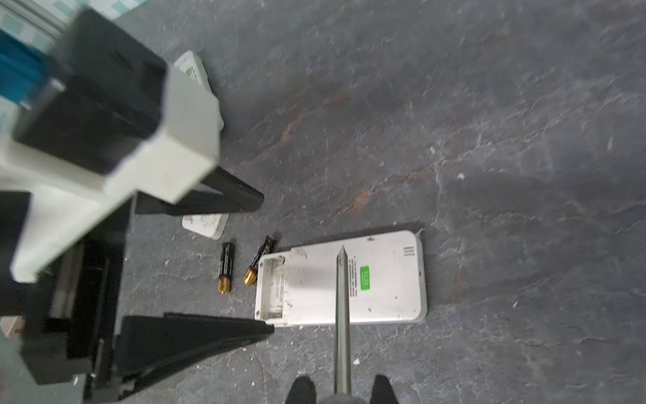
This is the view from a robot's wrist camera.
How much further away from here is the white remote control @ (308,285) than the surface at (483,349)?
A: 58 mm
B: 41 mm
A

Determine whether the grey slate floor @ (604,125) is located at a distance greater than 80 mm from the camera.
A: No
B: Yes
B

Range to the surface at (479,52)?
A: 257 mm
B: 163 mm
A

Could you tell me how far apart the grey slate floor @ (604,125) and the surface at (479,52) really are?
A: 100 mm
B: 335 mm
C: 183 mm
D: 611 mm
A

